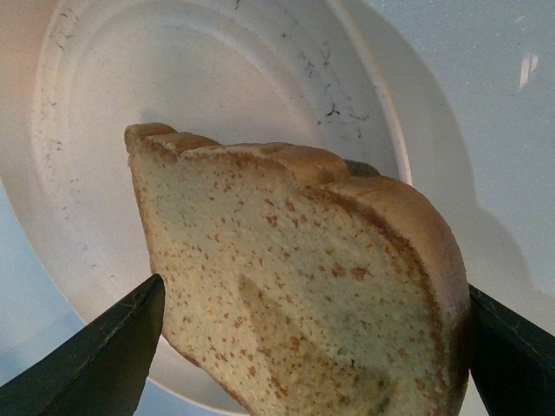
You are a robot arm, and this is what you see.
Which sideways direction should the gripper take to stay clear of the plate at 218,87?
Right.
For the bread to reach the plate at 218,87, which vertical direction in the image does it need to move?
Up.
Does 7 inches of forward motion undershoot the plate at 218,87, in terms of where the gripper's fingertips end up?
No.
